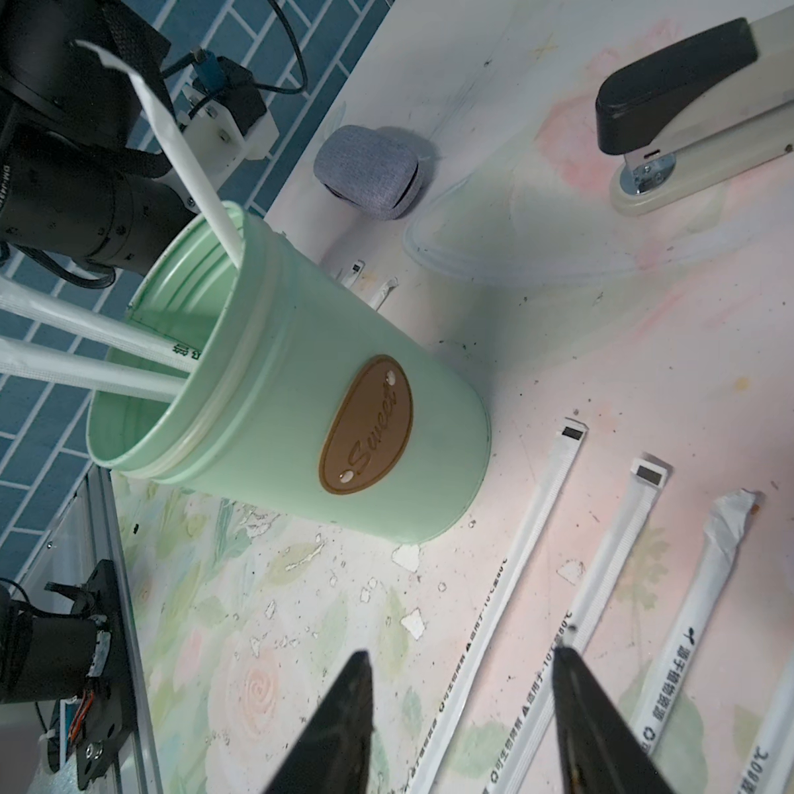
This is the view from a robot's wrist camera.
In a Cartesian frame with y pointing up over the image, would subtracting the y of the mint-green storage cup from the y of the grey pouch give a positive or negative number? positive
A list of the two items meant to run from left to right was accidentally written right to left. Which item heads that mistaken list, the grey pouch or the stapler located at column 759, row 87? the stapler
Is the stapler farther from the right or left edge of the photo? left
